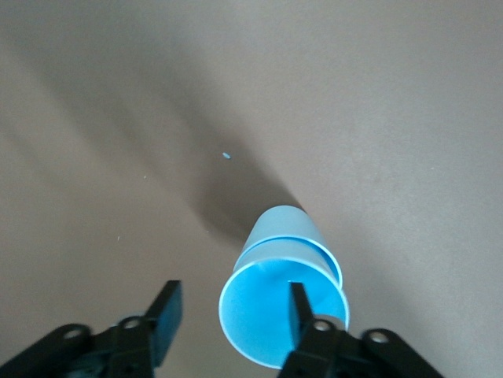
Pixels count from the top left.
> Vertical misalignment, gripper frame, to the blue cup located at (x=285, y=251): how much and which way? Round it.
3 cm up
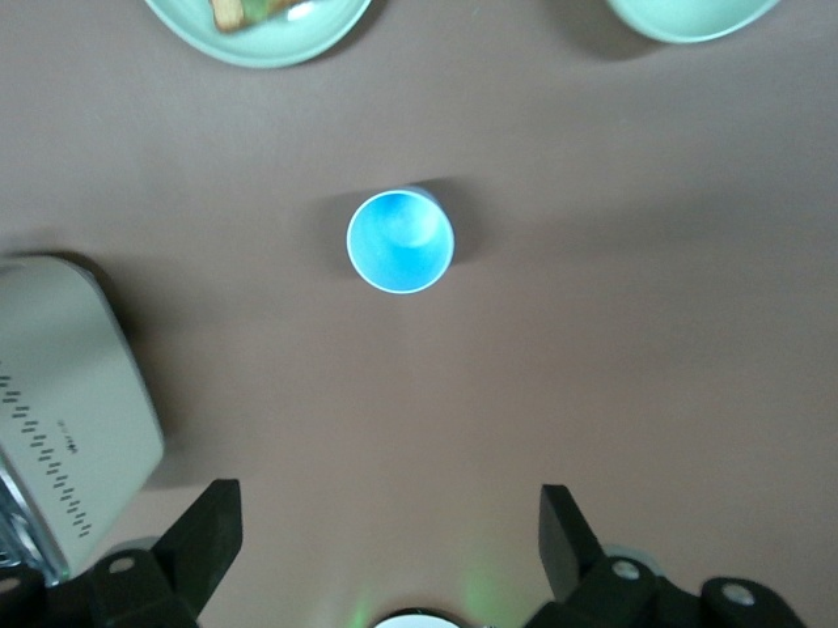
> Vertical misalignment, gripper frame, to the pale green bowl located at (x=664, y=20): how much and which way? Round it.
25 cm up
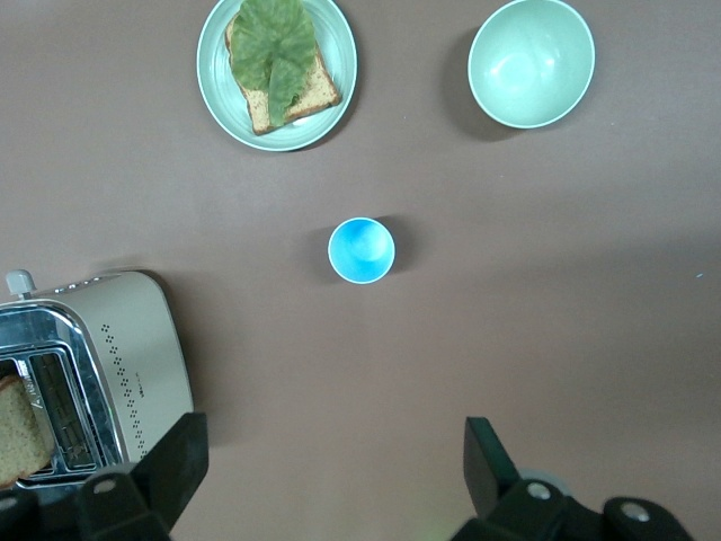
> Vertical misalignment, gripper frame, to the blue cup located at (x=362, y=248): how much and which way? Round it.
6 cm up
